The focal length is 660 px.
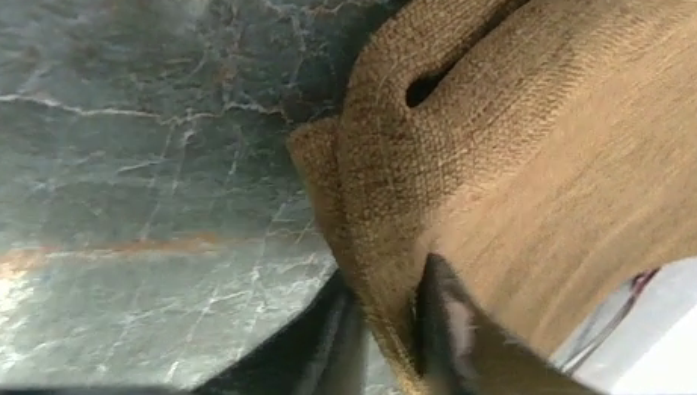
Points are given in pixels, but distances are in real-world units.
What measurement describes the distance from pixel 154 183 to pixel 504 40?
6.9 centimetres

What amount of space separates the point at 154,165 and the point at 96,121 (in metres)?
0.015

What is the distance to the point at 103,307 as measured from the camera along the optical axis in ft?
0.419

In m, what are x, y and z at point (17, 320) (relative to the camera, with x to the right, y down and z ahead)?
(-0.056, 0.021, 0.117)

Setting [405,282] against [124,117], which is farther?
[405,282]

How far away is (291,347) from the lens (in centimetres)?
9.3

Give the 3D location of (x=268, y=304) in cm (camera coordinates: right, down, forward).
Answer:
(-1.9, 2.6, 16.3)

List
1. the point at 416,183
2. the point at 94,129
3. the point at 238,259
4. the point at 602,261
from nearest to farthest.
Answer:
1. the point at 94,129
2. the point at 416,183
3. the point at 238,259
4. the point at 602,261

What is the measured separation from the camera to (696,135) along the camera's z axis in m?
0.242

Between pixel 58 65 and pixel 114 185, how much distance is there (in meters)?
0.025

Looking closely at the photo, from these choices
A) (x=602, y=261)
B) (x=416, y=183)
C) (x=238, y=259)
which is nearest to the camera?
(x=416, y=183)

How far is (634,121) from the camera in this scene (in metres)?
0.195

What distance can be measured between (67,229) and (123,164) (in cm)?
1.4

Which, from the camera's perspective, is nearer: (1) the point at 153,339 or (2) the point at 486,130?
(2) the point at 486,130

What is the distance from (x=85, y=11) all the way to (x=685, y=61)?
17.0cm

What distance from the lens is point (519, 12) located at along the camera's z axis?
12.6 centimetres

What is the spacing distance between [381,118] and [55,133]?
5.3cm

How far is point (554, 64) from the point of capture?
0.413ft

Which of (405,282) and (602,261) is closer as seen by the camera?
(405,282)

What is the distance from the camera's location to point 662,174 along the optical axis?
251 mm

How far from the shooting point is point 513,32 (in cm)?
12.4

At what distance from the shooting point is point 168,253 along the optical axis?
0.420 feet

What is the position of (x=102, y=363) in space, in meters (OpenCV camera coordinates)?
(-0.050, 0.034, 0.140)
